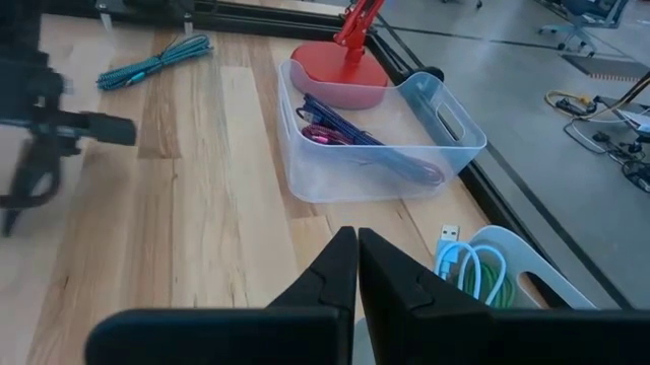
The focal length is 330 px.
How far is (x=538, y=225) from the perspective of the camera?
172.6 cm

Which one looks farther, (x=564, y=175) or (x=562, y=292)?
(x=564, y=175)

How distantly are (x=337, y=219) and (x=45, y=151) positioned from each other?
0.232 m

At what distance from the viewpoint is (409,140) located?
41.9 centimetres

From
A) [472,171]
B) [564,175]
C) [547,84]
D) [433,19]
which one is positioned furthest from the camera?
[433,19]

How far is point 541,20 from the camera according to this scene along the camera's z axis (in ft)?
14.716

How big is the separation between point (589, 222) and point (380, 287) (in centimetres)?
229.3

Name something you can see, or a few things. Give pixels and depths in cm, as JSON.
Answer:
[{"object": "white bin", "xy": [512, 268], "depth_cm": 24.2}]

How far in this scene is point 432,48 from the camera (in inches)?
119.98

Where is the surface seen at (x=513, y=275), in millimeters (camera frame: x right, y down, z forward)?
(138, 67, 241)

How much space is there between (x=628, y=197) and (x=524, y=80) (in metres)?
1.376

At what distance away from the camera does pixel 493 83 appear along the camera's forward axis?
281.5 cm

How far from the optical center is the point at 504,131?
2.318 meters

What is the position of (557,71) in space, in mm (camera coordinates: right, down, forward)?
(2358, -1148, 3328)

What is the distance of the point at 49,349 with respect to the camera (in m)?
0.196

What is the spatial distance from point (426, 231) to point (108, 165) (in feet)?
1.000

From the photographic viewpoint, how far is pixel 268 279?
0.258 metres

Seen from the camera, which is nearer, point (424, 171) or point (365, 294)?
point (365, 294)
